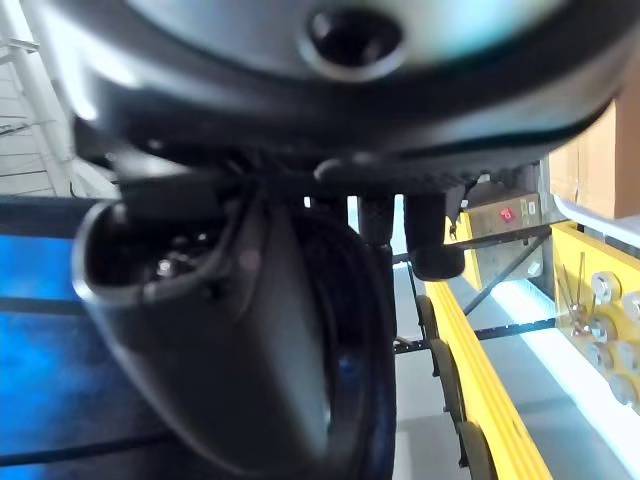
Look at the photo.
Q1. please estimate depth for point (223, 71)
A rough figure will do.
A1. Roughly 0.04m from the viewpoint.

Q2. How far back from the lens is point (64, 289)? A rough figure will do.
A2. Depth: 0.12m.

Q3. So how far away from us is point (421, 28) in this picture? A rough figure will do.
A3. Roughly 0.04m.

